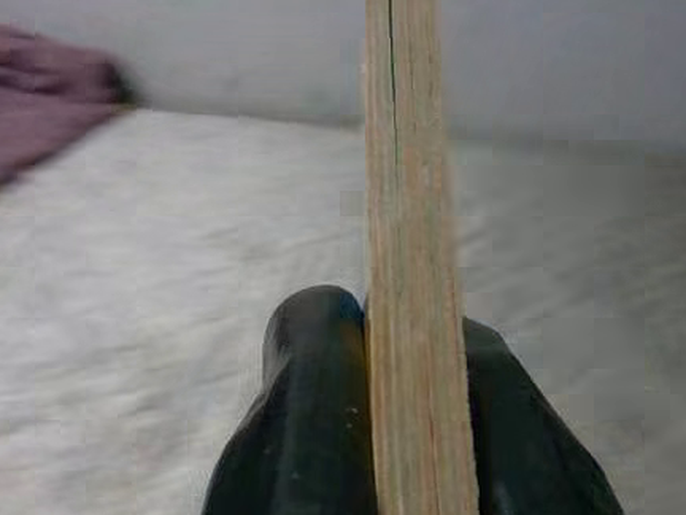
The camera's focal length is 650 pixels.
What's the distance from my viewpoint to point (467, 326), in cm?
Point (467, 326) sits about 9 cm away.
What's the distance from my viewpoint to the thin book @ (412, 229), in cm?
The thin book @ (412, 229) sits about 7 cm away.
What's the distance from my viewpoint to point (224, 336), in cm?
Point (224, 336) sits about 71 cm away.
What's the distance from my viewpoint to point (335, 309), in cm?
Point (335, 309) sits about 9 cm away.
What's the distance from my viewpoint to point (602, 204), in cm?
Point (602, 204) sits about 108 cm away.
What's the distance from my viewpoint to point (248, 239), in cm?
Point (248, 239) sits about 90 cm away.
